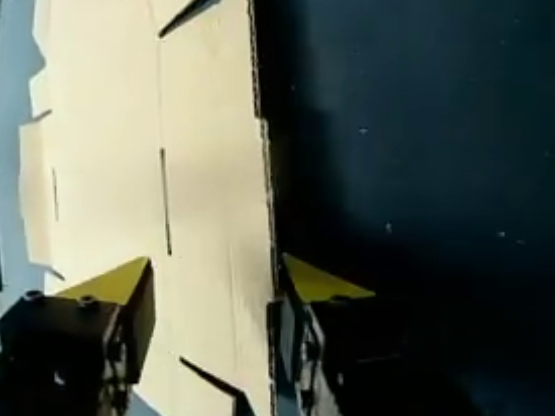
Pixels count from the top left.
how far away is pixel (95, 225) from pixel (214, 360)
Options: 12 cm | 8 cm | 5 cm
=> 12 cm
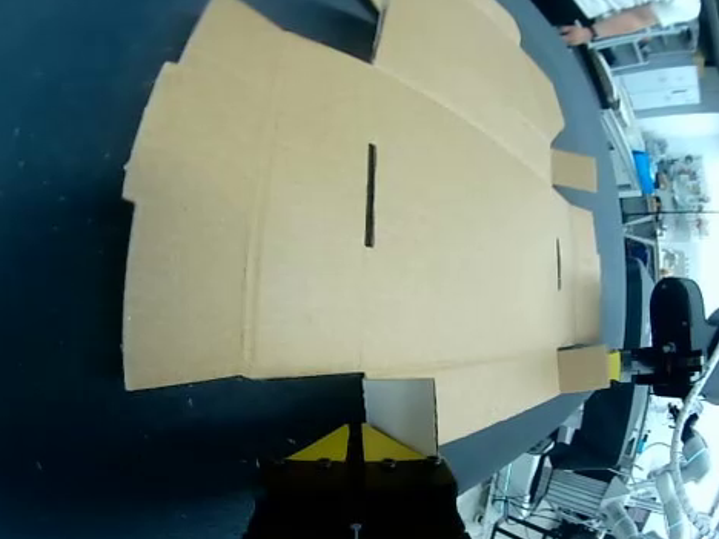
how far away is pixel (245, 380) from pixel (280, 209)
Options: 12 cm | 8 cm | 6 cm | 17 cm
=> 6 cm
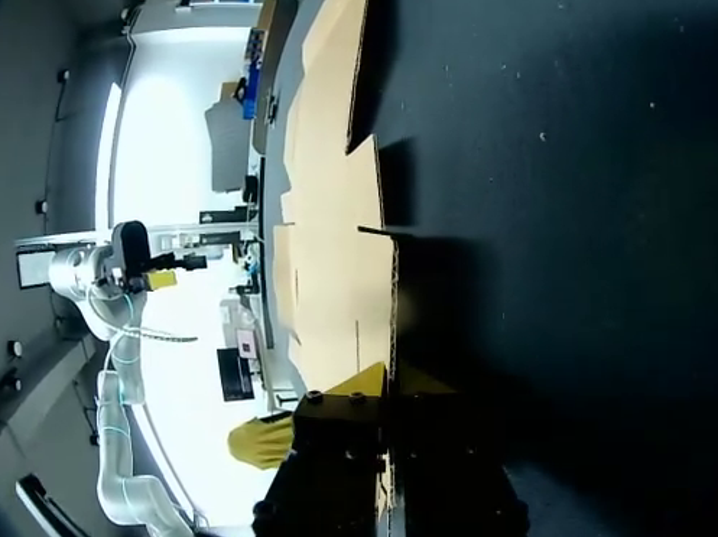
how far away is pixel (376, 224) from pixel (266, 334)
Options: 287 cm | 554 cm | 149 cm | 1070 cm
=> 149 cm
